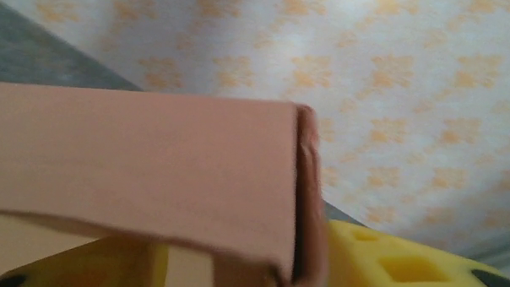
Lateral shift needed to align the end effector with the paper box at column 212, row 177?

0.009 meters left

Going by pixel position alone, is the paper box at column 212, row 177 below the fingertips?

no

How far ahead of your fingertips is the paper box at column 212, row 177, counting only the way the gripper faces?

around 0.011 meters

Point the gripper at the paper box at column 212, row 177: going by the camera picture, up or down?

up

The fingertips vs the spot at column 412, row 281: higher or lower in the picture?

higher

